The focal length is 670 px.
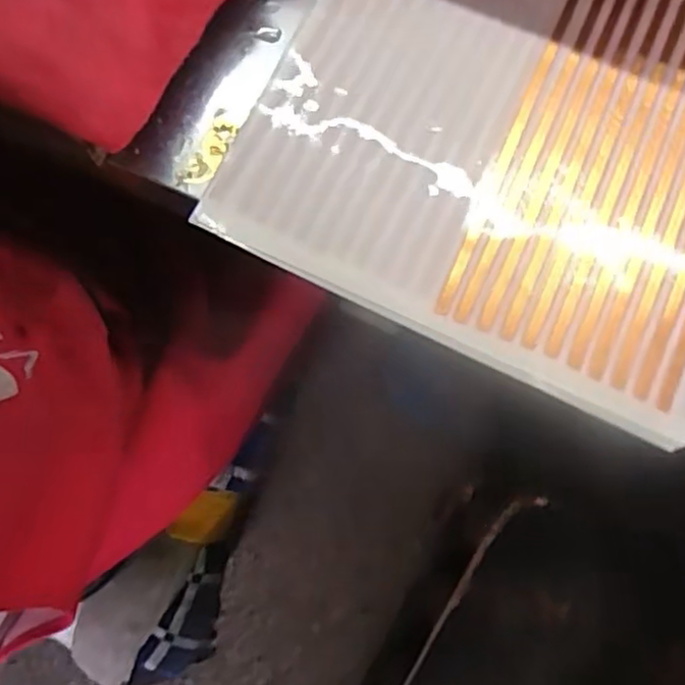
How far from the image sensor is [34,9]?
1.160ft

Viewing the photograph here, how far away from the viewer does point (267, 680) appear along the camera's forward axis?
900mm

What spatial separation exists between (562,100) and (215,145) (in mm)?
209

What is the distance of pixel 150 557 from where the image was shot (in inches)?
22.79

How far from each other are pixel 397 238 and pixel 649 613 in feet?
1.424

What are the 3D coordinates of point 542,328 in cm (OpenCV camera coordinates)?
(10.9, -0.9, 37.0)

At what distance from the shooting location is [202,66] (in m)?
0.399

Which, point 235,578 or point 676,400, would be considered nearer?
point 676,400

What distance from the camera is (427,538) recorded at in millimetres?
851

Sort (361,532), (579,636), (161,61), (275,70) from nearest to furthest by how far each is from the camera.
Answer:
(161,61) → (275,70) → (579,636) → (361,532)

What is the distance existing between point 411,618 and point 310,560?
0.489 ft

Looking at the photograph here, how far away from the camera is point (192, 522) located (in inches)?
23.46

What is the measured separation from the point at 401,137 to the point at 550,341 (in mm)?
147

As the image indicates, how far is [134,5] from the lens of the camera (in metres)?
0.353

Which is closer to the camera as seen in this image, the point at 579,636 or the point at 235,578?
the point at 579,636

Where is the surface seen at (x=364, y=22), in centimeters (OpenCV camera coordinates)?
(1.4, -20.0, 40.1)

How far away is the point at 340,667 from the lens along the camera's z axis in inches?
34.38

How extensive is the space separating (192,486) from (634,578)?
15.93 inches

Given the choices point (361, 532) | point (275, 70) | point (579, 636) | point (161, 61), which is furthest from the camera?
point (361, 532)

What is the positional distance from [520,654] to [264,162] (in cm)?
48.9

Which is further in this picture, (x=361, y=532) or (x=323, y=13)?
(x=361, y=532)

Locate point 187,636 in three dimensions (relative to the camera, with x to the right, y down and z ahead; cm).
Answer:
(-13.0, 24.2, 58.5)

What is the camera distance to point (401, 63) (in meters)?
0.396
